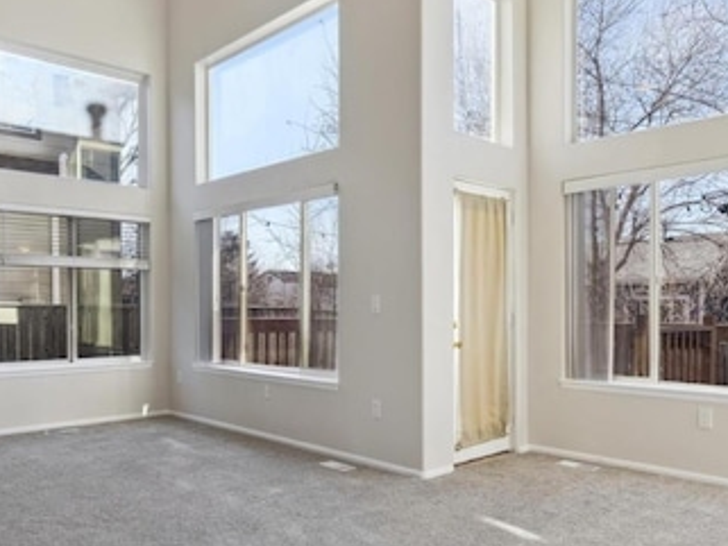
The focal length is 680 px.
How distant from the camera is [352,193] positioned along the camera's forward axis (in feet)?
17.3

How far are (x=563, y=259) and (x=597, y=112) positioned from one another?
1156 millimetres

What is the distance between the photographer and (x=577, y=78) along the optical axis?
559cm

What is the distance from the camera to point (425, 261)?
4742 mm

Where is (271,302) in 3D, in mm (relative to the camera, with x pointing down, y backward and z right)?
(284, -6198, -855)

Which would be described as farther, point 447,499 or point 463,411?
point 463,411

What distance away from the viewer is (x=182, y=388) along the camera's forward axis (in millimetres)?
6948

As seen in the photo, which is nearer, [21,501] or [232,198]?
[21,501]

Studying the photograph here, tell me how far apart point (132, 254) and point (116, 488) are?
327 cm

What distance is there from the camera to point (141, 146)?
23.6 feet

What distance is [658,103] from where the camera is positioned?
5150mm

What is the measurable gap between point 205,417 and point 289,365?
1.27 metres

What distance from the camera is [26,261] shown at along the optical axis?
6204mm

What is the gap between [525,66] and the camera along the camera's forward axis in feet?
18.9

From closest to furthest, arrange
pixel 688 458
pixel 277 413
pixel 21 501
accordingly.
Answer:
1. pixel 21 501
2. pixel 688 458
3. pixel 277 413

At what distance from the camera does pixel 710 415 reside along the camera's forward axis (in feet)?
15.2

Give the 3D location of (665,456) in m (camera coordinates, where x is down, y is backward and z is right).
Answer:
(1.31, -4.81, 2.12)

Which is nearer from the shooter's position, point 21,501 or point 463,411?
point 21,501

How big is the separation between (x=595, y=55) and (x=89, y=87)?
4.76 m

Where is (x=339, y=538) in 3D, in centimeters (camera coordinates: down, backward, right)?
(137, -342, -13)

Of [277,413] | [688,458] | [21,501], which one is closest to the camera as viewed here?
[21,501]

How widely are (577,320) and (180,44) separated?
4.82m

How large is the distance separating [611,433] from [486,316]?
1.27m
